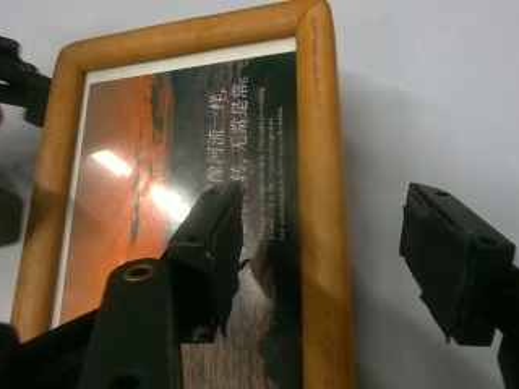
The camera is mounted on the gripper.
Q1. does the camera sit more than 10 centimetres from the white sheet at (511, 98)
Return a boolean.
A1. true

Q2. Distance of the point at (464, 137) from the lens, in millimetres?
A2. 152

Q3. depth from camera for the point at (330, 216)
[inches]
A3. 3.4

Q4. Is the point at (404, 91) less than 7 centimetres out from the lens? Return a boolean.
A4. false

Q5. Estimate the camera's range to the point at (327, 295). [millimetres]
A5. 83

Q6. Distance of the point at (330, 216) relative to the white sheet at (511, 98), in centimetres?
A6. 13.1

